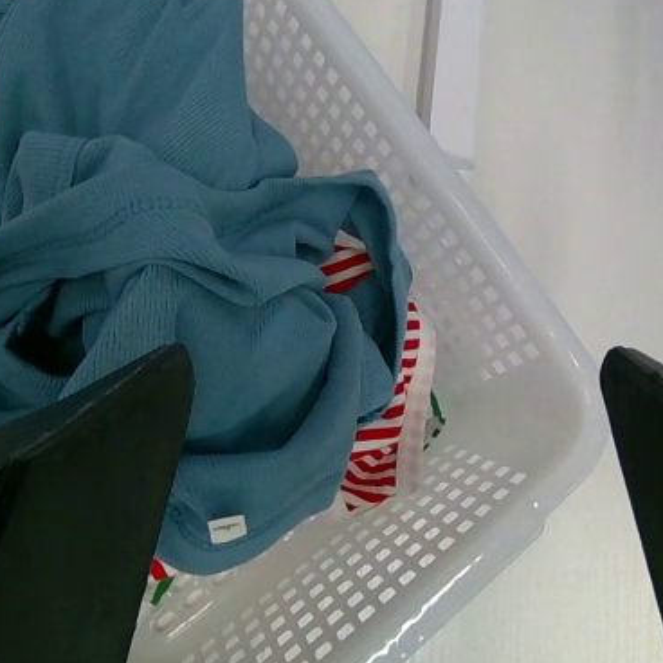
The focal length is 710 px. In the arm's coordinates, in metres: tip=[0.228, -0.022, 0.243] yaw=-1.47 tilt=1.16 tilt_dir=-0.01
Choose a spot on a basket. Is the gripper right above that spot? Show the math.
Basket: at (543, 375)
Going straight down, the gripper lands at: (332, 405)
Error right in the image ≈ 0.098 m
Error up in the image ≈ 0.019 m
Image right, in the arm's axes = (cos(yaw), sin(yaw)) = (cos(-1.47), sin(-1.47)) = (0.101, -0.995)
Image up, in the arm's axes = (-sin(yaw), cos(yaw)) = (0.995, 0.101)
Move = error right · image right + error up · image up = 0.098 · (0.101, -0.995) + 0.019 · (0.995, 0.101) = (0.029, -0.096) m
Target = tip + move = (0.228, -0.022) + (0.029, -0.096) = (0.257, -0.118) m
Distance to move = √(0.029² + (-0.096)²) = 0.100 m
Lined up (within 0.02 m)? 0.100 ≥ 0.02, so no
